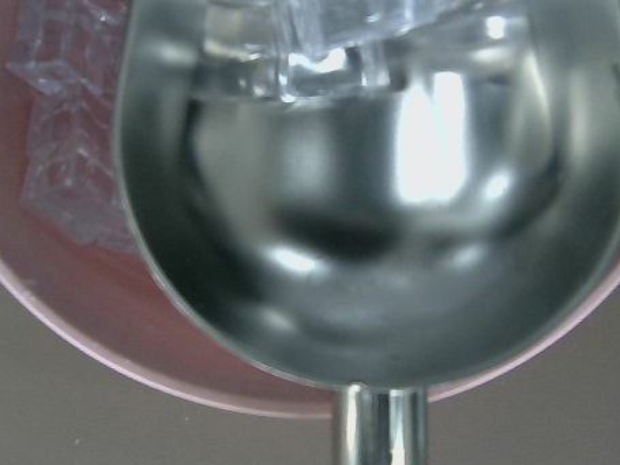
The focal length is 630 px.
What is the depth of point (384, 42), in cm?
13.6
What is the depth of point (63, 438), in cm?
24.1
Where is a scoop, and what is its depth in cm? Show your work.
Position in the image: (378, 246)
Edge pixels: (138, 240), (619, 240)
Size in the image = 619 − 138 = 481 px
Actual size ≈ 8.7 cm
Distance = focal length × actual size ÷ size in the image = 630 × 8.7 ÷ 481 = 11.4 cm
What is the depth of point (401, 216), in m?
0.123
